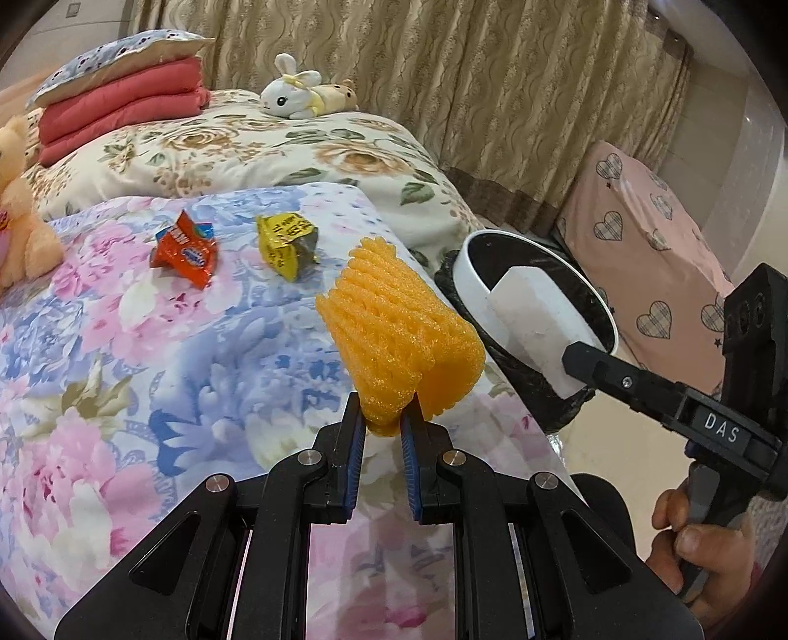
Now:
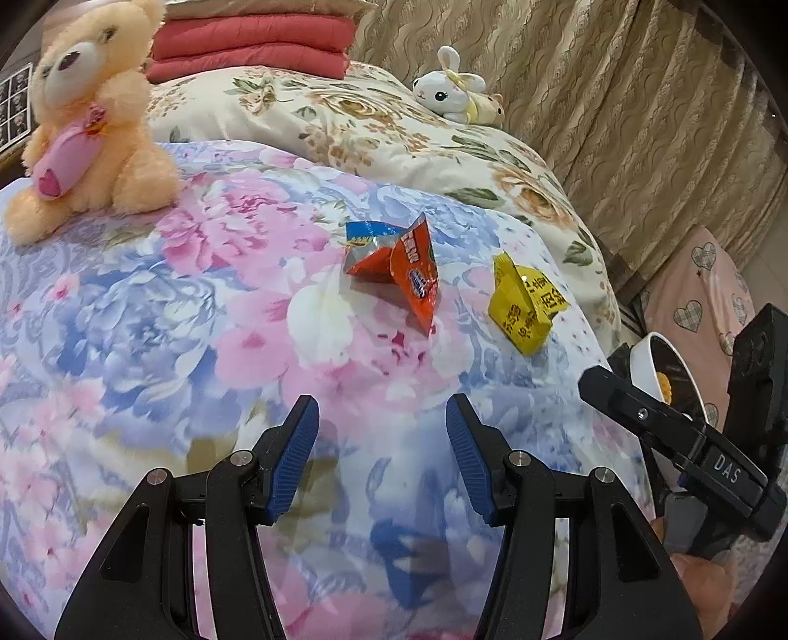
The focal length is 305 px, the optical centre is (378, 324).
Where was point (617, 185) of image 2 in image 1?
[499, 128]
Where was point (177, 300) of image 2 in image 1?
[64, 317]
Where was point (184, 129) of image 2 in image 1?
[74, 201]
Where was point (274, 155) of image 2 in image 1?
[136, 203]
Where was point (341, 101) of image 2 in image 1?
[185, 138]
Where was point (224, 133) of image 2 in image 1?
[103, 196]
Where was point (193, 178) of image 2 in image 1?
[73, 240]
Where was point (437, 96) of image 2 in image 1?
[279, 102]
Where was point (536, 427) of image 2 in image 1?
[293, 332]
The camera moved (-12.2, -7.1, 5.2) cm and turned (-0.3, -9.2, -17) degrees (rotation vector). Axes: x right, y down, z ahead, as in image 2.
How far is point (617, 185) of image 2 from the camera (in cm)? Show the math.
In image 1: (499, 128)
Lens distortion: too large to triangulate
Estimated depth: about 111.1 cm
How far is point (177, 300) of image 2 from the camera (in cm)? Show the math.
In image 1: (64, 317)
Lens distortion: too large to triangulate
Estimated depth: about 14.9 cm
